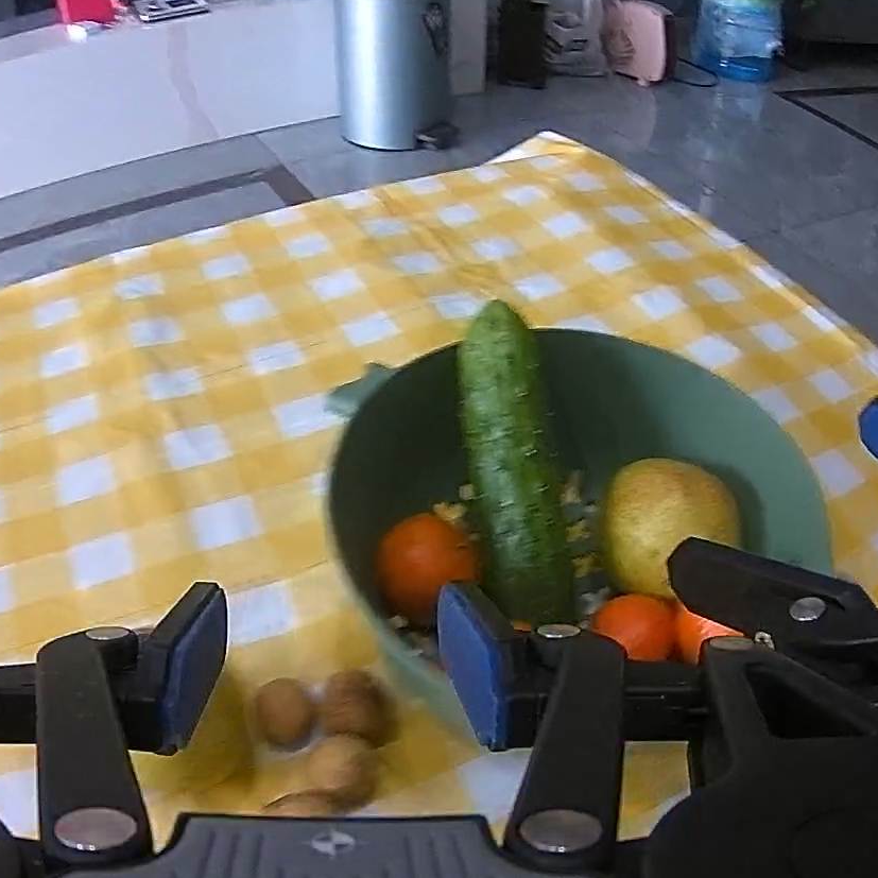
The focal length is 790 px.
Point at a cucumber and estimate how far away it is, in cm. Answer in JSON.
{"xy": [524, 562], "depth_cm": 29.5}
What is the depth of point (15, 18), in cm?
161.4
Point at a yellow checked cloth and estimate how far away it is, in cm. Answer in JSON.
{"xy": [22, 465], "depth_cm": 41.6}
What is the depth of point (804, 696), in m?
0.08
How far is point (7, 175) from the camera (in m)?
1.58
